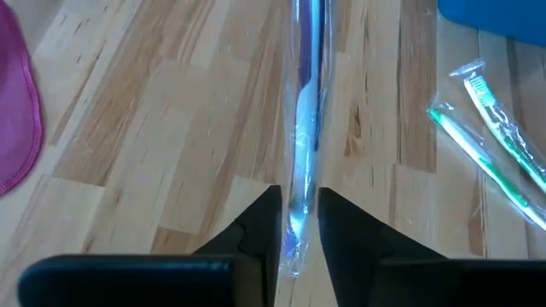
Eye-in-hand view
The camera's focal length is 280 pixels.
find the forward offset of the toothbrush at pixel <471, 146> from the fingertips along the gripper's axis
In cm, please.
Around 14.9 cm.
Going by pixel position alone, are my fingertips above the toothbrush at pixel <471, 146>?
No.
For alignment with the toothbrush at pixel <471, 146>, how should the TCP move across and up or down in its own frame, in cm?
Right 17.5 cm, then down 2.4 cm.
